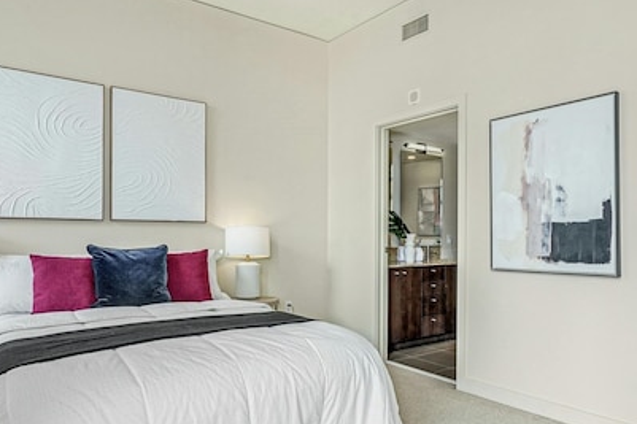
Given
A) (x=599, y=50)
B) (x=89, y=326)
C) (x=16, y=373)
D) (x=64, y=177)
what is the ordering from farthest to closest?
(x=64, y=177) > (x=599, y=50) > (x=89, y=326) > (x=16, y=373)

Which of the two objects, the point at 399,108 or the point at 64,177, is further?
the point at 399,108

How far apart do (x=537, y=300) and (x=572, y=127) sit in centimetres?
113

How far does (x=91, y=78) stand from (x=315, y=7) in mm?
1980

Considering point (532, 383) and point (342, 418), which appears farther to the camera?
point (532, 383)

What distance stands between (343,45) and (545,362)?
137 inches

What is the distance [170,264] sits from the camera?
3.40m

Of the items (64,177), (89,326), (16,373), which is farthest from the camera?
(64,177)

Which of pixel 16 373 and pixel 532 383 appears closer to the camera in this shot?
pixel 16 373

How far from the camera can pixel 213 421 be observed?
62.9 inches

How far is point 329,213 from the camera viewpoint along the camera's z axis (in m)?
4.94

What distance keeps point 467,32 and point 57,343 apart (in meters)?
3.39

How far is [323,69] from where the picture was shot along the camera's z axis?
16.5 feet

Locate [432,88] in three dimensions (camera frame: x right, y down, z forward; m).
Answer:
(0.94, -1.00, 3.94)

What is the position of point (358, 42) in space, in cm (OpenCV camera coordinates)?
(39, -164, 472)

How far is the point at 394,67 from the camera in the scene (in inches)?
169

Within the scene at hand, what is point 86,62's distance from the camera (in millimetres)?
3656

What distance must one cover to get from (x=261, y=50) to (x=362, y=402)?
354cm

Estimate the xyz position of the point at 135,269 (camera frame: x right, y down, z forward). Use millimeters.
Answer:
(-1211, 385, 3114)

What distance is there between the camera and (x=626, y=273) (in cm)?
268

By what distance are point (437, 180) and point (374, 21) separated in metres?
2.56

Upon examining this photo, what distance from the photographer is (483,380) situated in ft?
11.1

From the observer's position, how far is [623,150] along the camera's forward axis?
2.73 meters
